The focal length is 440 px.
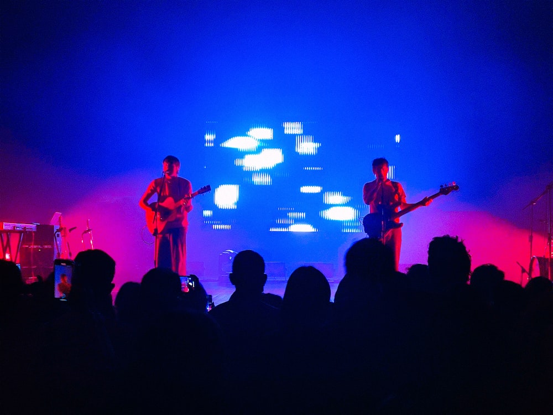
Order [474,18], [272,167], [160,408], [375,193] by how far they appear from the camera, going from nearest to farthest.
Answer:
[160,408], [375,193], [474,18], [272,167]

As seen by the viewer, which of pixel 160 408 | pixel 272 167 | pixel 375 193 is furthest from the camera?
pixel 272 167

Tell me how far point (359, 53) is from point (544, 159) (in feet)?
15.4

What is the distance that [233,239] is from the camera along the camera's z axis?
10250mm

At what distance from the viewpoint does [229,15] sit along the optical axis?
8352 millimetres

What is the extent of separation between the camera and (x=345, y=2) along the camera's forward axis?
809cm

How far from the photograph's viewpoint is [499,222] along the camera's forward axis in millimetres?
9750

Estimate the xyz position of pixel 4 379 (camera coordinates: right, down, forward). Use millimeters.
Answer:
(-1003, 636, 1620)

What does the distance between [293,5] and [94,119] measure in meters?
5.00

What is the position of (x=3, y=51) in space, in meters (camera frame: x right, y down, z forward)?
(-5.20, -2.96, 8.34)

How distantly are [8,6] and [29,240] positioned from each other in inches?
165

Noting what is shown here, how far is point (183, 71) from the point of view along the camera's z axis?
9398 millimetres

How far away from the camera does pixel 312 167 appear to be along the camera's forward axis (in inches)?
389

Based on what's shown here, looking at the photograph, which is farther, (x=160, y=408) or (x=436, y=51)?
(x=436, y=51)

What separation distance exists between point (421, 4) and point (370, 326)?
7928 millimetres

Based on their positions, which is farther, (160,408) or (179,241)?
(179,241)

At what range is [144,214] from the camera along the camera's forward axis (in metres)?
10.3

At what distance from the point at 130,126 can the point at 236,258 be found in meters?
8.36

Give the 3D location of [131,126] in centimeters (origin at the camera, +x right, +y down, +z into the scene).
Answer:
(-336, -187, 1017)

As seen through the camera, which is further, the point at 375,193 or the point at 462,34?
the point at 462,34

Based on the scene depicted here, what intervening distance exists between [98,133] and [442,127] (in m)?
7.84

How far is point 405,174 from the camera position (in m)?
10.0

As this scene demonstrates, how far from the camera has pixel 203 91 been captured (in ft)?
32.1
